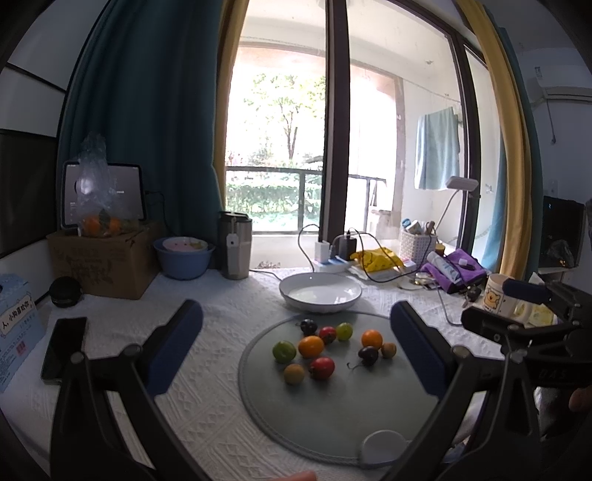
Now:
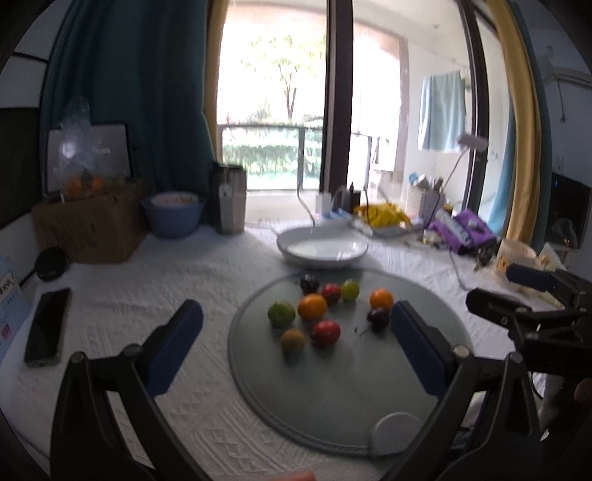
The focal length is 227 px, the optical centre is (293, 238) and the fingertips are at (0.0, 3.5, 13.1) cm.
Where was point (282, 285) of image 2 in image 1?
[284, 327]
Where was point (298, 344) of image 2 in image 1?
[298, 376]
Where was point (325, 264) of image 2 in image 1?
[323, 307]
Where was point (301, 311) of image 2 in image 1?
[301, 350]
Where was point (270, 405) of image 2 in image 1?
[275, 425]
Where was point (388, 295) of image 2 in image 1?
[378, 335]
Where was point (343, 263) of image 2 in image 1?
[340, 307]
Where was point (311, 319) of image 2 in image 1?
[310, 357]
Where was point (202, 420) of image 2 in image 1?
[217, 437]
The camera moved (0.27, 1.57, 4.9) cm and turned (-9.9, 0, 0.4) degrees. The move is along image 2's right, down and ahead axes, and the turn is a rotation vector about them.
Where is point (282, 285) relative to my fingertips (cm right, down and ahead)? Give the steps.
Match in image 1: (284, 327)
Lens distortion: small
Corrected for the turn = (284, 327) rotated by (9.9, 0, -0.4) degrees = (285, 284)
Parallax in x = 285 - 282 = 3 px, too small to triangulate
Depth by eye ~ 34.1 cm
Right of the camera ~ -1.7 cm
Down from the camera ~ 7.3 cm
Offset = (right, down, depth) - fingertips = (-1.7, 7.3, 34.1) - (0.0, 3.5, 13.1) = (-1.7, 3.8, 21.0) cm
Is that point where the fingertips would close? no
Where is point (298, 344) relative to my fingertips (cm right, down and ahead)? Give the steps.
Match in image 1: (298, 376)
Lens distortion: too large to triangulate
Depth by eye ~ 21.3 cm
Right of the camera ~ 0.4 cm
Down from the camera ~ 10.8 cm
Offset = (right, down, depth) - fingertips = (0.4, 10.8, 21.3) - (0.0, 3.5, 13.1) = (0.4, 7.3, 8.2) cm
Is that point where the fingertips would close? no
